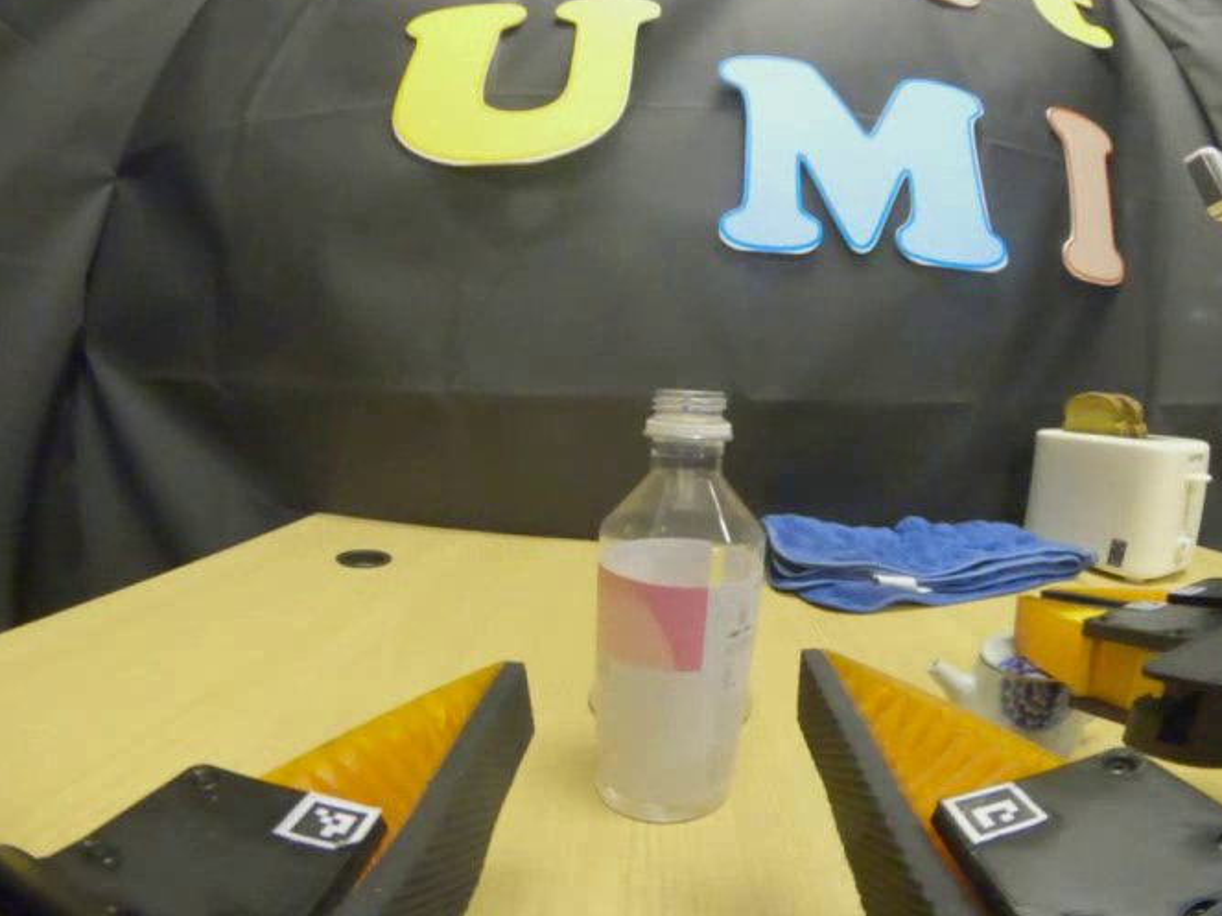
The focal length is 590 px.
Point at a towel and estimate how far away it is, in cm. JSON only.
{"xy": [929, 563], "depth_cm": 51.5}
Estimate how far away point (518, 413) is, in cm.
62.3
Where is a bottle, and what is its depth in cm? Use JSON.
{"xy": [684, 531], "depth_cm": 19.6}
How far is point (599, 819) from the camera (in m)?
0.196
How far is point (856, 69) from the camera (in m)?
0.608
